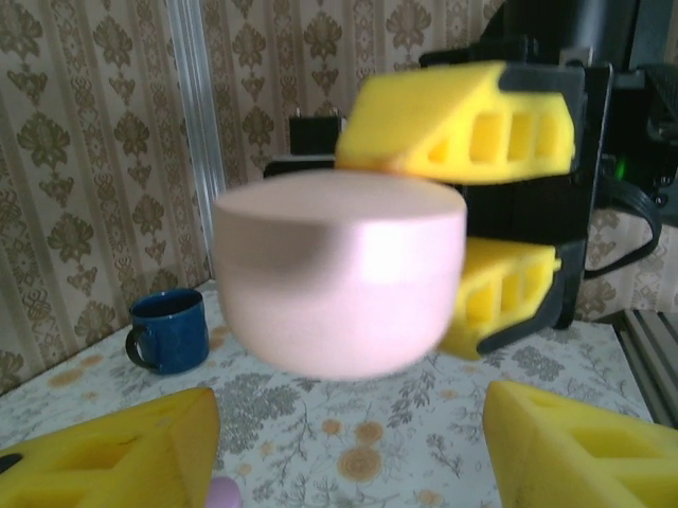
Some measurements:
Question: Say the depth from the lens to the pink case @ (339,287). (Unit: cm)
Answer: 5.1

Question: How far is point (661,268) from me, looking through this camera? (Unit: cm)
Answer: 58.4

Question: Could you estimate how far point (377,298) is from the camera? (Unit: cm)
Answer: 5.2

